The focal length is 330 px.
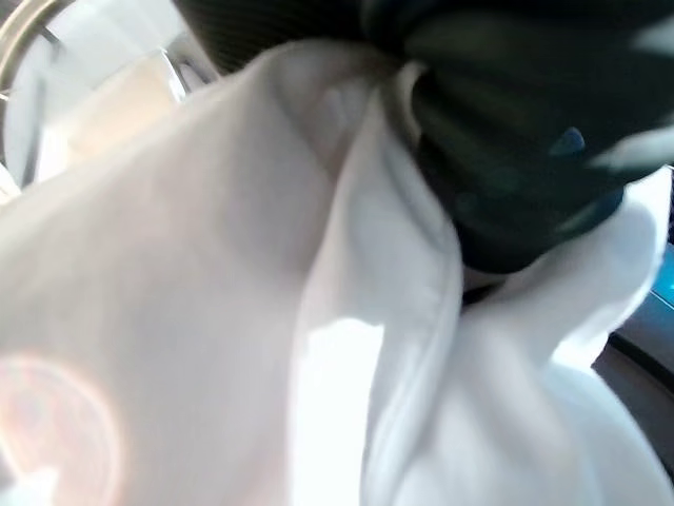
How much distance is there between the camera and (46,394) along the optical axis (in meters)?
0.126

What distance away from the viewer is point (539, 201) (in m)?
0.060

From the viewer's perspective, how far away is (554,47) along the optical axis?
0.055m

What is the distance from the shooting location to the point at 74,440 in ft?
0.395

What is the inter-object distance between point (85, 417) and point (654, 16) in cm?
18.1

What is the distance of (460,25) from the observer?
61 mm

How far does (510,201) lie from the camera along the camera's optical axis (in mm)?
68

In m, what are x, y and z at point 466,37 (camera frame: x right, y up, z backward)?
(0.023, 0.043, -0.061)

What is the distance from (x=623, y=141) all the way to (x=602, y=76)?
2.2 centimetres

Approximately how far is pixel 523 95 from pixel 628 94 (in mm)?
22

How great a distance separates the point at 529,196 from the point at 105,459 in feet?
0.500

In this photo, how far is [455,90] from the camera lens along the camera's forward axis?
0.229ft

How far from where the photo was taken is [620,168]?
0.072 metres

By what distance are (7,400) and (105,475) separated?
0.174 feet

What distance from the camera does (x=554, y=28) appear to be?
0.177ft

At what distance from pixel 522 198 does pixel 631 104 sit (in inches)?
0.98

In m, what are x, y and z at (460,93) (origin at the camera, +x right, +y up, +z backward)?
(0.024, 0.037, -0.069)

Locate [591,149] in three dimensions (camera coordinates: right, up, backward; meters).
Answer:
(0.038, 0.019, -0.051)
